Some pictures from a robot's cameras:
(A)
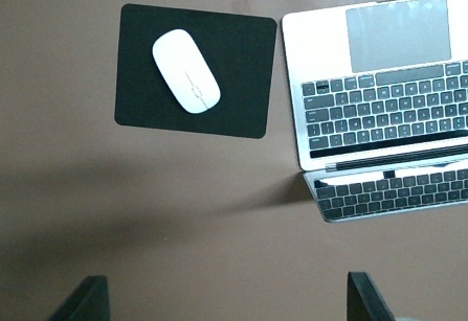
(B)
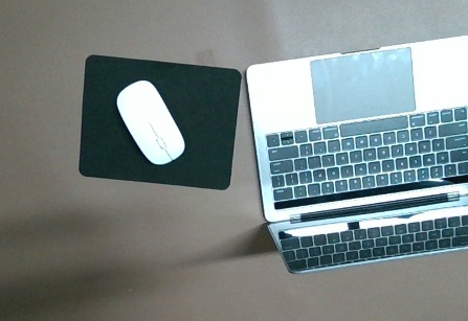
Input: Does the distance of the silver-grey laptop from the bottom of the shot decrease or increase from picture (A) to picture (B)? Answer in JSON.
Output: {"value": "decrease"}
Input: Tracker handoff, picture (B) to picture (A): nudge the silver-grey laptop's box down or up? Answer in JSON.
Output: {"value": "up"}
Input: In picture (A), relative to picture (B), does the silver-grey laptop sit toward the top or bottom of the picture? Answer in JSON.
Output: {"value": "top"}
